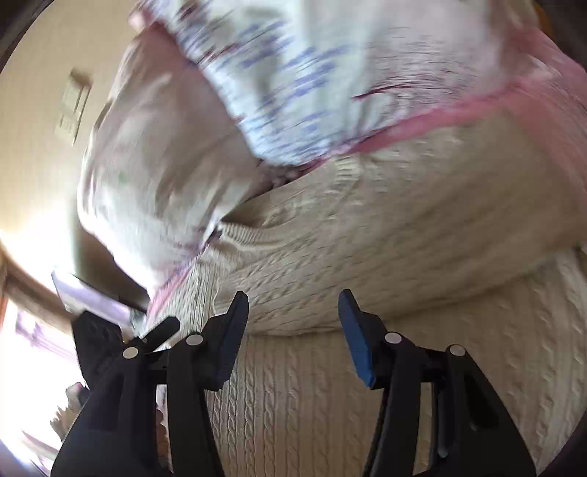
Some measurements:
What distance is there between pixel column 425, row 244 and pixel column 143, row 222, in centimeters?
38.8 centimeters.
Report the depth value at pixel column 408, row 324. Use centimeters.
13.0 centimeters.
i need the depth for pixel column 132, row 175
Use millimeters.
268 millimeters.
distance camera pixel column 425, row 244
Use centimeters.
14.6 centimeters.
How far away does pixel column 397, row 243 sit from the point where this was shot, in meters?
0.164 meters.
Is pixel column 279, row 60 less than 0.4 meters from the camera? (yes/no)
Yes.
